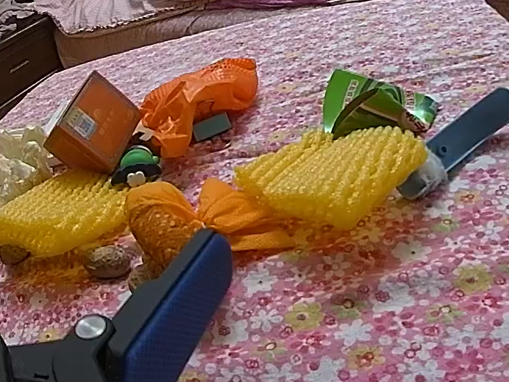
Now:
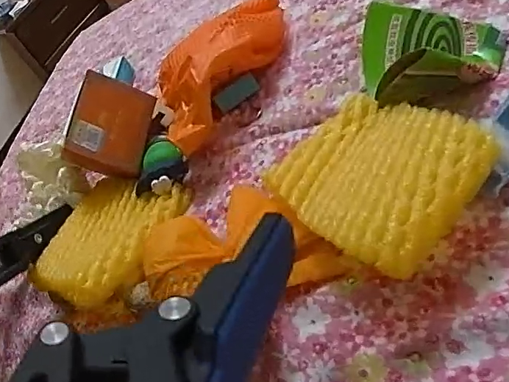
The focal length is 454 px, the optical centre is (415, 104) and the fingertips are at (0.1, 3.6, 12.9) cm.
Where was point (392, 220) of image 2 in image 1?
[343, 180]
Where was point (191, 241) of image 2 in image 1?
[171, 196]
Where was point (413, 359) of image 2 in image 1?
[346, 306]
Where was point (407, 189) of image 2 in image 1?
[353, 165]
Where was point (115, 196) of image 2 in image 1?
[88, 182]
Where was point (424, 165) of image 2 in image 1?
[370, 151]
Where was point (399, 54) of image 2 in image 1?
[355, 97]
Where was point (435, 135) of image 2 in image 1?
[380, 137]
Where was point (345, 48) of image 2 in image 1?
[307, 107]
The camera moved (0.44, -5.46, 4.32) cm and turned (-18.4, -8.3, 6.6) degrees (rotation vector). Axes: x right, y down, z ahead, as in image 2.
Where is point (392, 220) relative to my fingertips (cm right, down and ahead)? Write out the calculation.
Same point in image 1: (343, 180)
Lens distortion: small
Without the rotation = (343, 180) rotated by (18.4, 8.3, -6.6) degrees = (411, 37)
Parallax in y = 37 − 220 = -183 px
Pixels from centre = 37 − 104 = -67 px
Depth = (focal length × move down − pixels from centre × move ahead) / parallax = (454 × (-5.46) − (-67) × 4.32) / (-183) = (-2478.84 − (-289.44)) / (-183) = -2189.4 / (-183) = 12.0 cm
Right of the camera = (x − centre x) × depth / focal length = (392 − 415) × 12.0 / 454 = -0.6 cm
Down from the camera = (y − centre y) × depth / focal length = (220 − 104) × 12.0 / 454 = 3.1 cm
Offset = (right, down, depth) − fingertips = (-0.6, 3.1, 12.0) − (0.1, 3.6, 12.9) = (-0.7, -0.5, -0.9) cm
Between the fingers? yes
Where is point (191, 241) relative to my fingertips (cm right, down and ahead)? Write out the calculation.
Same point in image 1: (171, 196)
Lens distortion: large, but it has little effect on this depth
Without the rotation = (171, 196) rotated by (18.4, 8.3, -6.6) degrees = (257, 69)
Parallax in y = 69 − 241 = -172 px
Pixels from centre = 69 − 104 = -35 px
Depth = (focal length × move down − pixels from centre × move ahead) / parallax = (454 × (-5.46) − (-35) × 4.32) / (-172) = (-2478.84 − (-151.2)) / (-172) = -2327.64 / (-172) = 13.5 cm
Right of the camera ≈ -7.6 cm
Down from the camera ≈ 4.6 cm
Offset = (right, down, depth) − fingertips = (-7.6, 4.6, 13.5) − (0.1, 3.6, 12.9) = (-7.7, 1.0, 0.6) cm
Between the fingers? no
